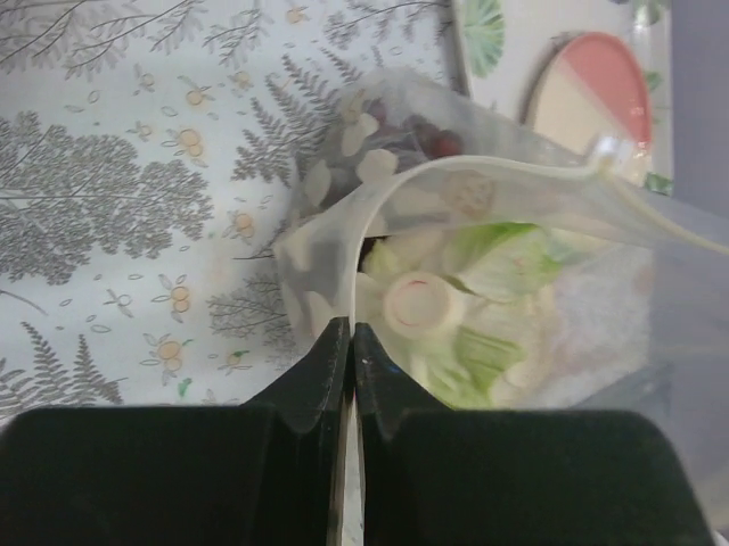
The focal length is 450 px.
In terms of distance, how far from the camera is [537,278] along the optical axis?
0.680 ft

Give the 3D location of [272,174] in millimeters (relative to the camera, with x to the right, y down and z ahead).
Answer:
(-56, -69, 300)

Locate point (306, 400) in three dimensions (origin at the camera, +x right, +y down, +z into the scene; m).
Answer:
(-0.009, 0.023, 0.081)

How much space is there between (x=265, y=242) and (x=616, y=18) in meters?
0.43

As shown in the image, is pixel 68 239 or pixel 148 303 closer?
pixel 68 239

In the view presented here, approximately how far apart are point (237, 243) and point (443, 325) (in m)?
0.16

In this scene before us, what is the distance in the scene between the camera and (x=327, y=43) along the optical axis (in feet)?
1.00

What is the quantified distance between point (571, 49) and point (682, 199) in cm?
28.5

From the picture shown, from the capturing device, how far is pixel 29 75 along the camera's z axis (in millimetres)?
227

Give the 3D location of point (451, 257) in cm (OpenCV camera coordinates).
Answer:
(4.4, -0.9, 20.6)

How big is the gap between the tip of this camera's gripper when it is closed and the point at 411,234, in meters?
0.08

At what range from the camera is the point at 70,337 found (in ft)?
0.83

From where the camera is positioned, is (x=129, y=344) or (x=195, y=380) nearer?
(x=129, y=344)

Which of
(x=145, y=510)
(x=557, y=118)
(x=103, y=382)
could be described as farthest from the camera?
(x=557, y=118)

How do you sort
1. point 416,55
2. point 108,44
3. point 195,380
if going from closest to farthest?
1. point 108,44
2. point 195,380
3. point 416,55

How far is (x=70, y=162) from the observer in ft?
0.79

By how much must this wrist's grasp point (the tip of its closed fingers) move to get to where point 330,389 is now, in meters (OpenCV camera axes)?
(-0.003, 0.004, -0.062)

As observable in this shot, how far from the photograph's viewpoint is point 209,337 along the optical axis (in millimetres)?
293

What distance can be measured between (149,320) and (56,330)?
0.05m

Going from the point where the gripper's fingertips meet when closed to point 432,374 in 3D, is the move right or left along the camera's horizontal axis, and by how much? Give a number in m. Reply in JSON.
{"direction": "right", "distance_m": 0.034}

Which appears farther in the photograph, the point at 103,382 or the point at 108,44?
the point at 103,382

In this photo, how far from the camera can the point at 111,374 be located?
26.6cm

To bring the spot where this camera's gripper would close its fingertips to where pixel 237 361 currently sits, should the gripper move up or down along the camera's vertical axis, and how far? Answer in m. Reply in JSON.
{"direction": "down", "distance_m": 0.039}

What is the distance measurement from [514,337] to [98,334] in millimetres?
230

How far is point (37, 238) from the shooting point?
238mm

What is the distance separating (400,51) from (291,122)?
4.25 inches

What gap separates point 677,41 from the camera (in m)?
0.54
